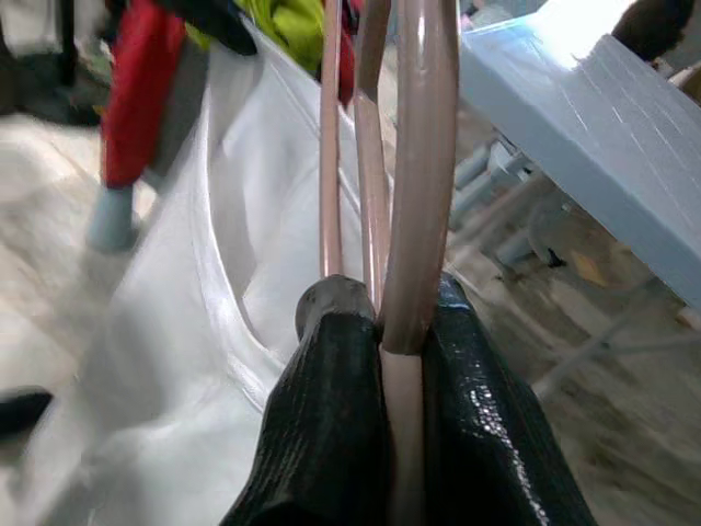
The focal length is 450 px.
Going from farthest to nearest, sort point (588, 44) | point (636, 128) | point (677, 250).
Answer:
point (588, 44)
point (636, 128)
point (677, 250)

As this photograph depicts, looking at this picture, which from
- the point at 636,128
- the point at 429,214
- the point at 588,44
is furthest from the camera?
the point at 588,44

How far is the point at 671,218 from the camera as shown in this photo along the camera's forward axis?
17.57 inches

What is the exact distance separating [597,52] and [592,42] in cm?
4.4

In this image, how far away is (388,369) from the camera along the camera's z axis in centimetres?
6.8

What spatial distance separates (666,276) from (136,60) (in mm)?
651

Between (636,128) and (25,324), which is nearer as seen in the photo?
(636,128)

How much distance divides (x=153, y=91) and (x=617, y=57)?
835 millimetres

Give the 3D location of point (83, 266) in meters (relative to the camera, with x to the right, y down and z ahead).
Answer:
(-0.525, 0.018, 0.886)

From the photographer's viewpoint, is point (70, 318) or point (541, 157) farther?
point (70, 318)

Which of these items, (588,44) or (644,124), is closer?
(644,124)

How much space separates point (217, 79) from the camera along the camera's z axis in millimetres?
289

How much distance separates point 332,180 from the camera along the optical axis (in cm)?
14.0

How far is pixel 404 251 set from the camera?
0.064 m

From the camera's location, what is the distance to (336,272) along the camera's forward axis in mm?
119

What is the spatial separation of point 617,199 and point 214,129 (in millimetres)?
385

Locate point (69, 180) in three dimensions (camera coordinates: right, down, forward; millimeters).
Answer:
(-605, -168, 969)

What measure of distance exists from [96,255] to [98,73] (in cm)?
41.4

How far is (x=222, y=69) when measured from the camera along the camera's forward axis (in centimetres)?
28.8

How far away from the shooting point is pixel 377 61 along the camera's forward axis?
0.141 m

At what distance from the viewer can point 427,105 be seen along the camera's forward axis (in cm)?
6.3

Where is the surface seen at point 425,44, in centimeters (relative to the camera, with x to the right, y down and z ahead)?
(1.1, -3.1, 6.4)

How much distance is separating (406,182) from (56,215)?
105.0 cm
